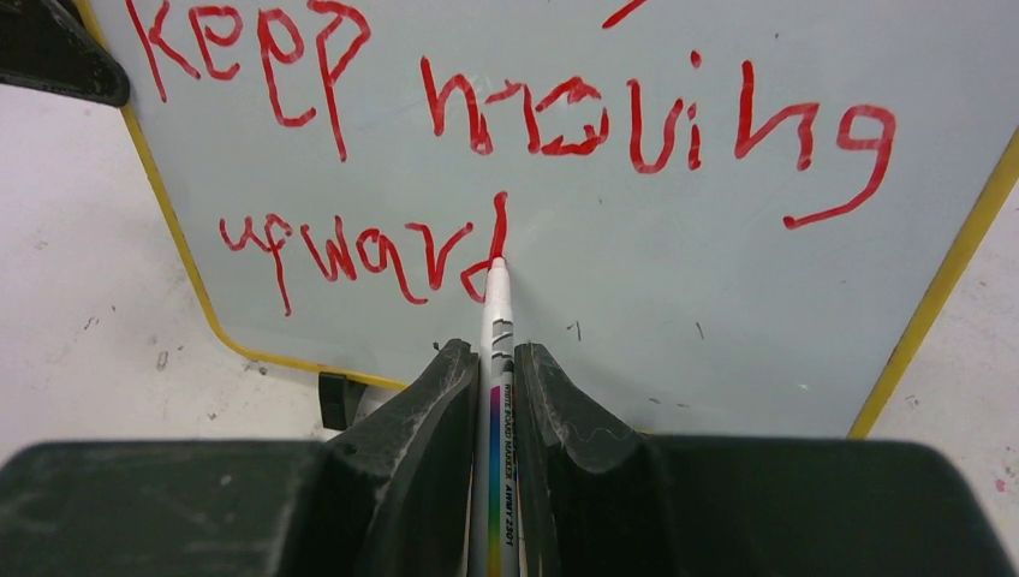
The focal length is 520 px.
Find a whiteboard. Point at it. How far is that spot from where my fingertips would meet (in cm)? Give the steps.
Where the fingertips would meet: at (495, 352), depth ≈ 14.9 cm
Whiteboard: at (723, 227), depth ≈ 16.6 cm
Ahead = object depth − fingertip depth = 16.6 − 14.9 = 1.7 cm
Right of the fingertips ≈ 7.3 cm
Down from the fingertips ≈ -3.8 cm
Distance = √(ahead² + right² + down²) = √(1.7² + 7.3² + (-3.8)²) = 8.4 cm
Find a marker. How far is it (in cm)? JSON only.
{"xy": [493, 481], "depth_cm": 10.9}
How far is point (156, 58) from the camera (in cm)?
18.9
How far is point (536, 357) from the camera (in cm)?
11.9
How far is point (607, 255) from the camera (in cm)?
18.3
